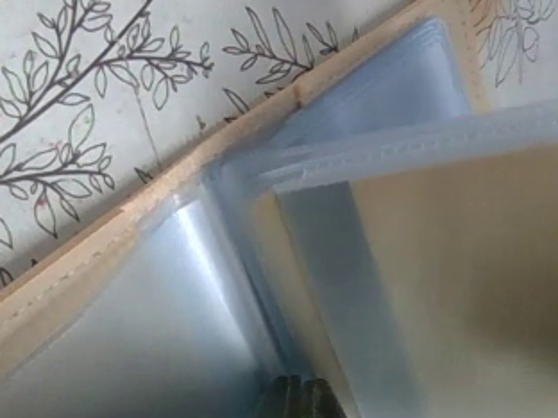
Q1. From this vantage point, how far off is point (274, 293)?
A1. 13.6cm

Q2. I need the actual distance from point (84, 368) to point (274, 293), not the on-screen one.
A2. 3.6cm

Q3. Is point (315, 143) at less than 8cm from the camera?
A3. No

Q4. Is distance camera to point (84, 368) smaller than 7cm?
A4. No

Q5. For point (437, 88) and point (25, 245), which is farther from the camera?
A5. Point (437, 88)

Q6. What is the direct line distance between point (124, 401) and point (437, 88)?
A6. 9.6cm

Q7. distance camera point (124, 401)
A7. 12.1cm

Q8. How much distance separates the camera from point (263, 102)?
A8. 14.1cm

